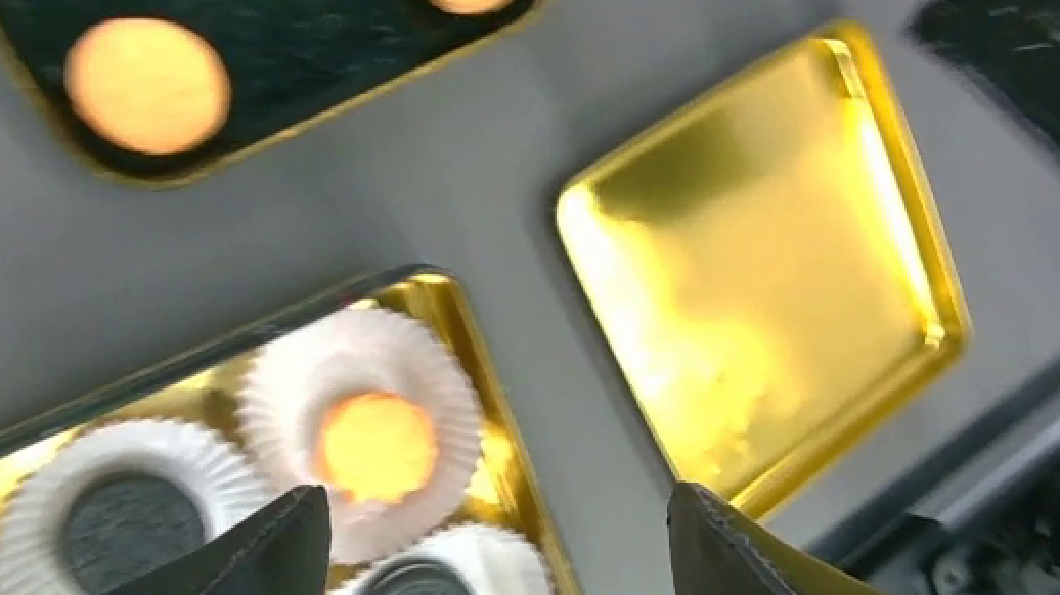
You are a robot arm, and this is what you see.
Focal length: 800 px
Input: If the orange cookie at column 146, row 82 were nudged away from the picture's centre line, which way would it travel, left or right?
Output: Left.
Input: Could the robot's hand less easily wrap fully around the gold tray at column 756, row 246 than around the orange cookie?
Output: Yes.
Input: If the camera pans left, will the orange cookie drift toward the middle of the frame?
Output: Yes.
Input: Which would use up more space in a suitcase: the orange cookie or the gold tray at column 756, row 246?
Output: The gold tray.
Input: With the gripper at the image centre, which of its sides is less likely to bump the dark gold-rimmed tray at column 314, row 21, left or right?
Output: Right.
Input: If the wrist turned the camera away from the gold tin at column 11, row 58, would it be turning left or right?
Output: Right.
